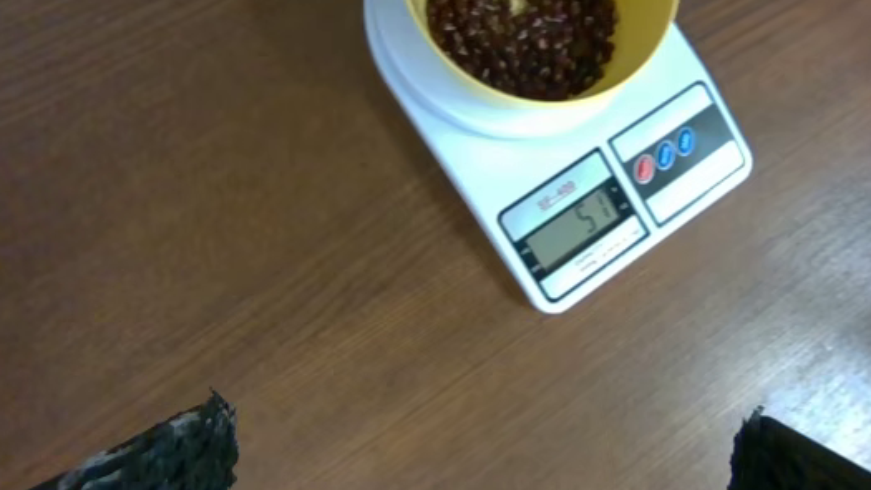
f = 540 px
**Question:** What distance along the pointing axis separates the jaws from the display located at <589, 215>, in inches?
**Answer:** roughly 7.7in

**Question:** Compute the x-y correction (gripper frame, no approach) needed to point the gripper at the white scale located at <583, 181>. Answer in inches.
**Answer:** right by 1.9in; down by 0.8in

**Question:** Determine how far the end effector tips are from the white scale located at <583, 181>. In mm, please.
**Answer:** roughly 208mm

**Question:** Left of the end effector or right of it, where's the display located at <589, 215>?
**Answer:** right

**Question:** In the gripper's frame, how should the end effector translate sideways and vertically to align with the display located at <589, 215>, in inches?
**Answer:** right by 2.0in; down by 1.5in

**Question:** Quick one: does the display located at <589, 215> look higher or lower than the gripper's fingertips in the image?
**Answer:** higher

